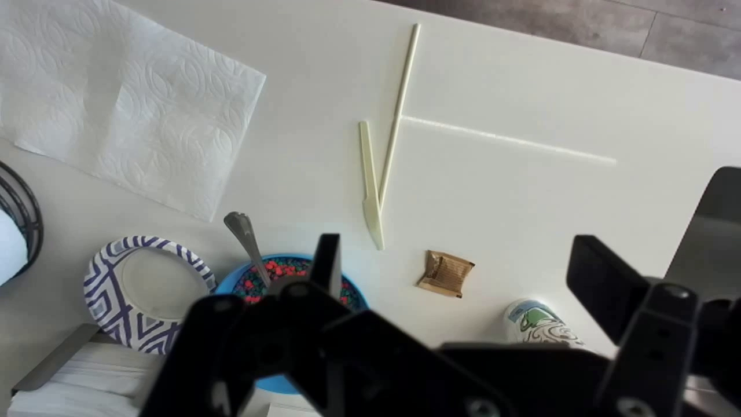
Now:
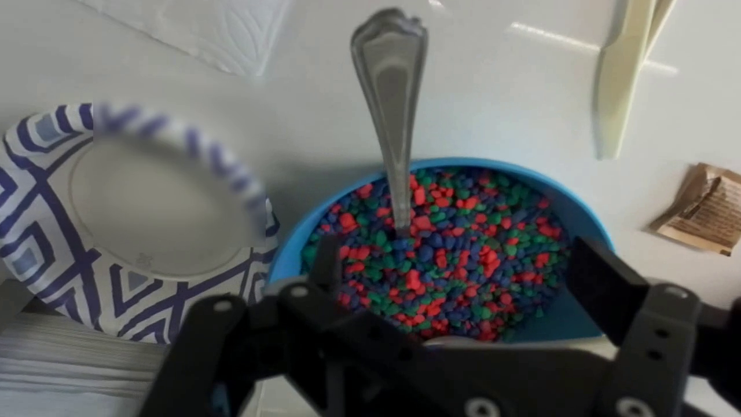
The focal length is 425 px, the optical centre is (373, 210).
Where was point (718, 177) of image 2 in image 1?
[440, 256]
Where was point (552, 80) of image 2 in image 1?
[344, 215]
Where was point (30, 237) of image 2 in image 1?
[102, 297]
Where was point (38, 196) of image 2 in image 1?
[108, 277]
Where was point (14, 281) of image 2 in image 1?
[87, 324]
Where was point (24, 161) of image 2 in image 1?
[106, 261]
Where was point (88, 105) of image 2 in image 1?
[136, 236]
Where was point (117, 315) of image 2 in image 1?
[139, 338]
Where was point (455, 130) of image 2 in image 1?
[305, 238]
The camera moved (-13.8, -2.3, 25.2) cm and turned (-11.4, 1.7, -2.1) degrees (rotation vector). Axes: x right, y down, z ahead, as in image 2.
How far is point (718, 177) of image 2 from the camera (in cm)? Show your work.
Same point in image 1: (440, 256)
Lens distortion: small
With the camera's turn undone = (440, 256) rotated by (11.4, -1.7, 2.1) degrees = (427, 173)
Parallax in x = 427 - 718 = -291 px
Pixels from centre = 427 - 373 = 54 px
Depth = (focal length * move right - pixels from centre * move ahead) / parallax = (425 * (-13.8) - 54 * 25.2) / (-291) = (-5865 - 1360.8) / (-291) = -7225.8 / (-291) = 24.8 cm
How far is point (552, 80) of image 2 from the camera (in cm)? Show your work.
Same point in image 1: (344, 215)
Lens distortion: small
With the camera's turn undone = (344, 215) rotated by (11.4, -1.7, 2.1) degrees = (332, 128)
Parallax in x = 332 - 552 = -220 px
Pixels from centre = 332 - 373 = -41 px
Depth = (focal length * move right - pixels from centre * move ahead) / parallax = (425 * (-13.8) - (-41) * 25.2) / (-220) = (-5865 - (-1033.2)) / (-220) = -4831.8 / (-220) = 22.0 cm
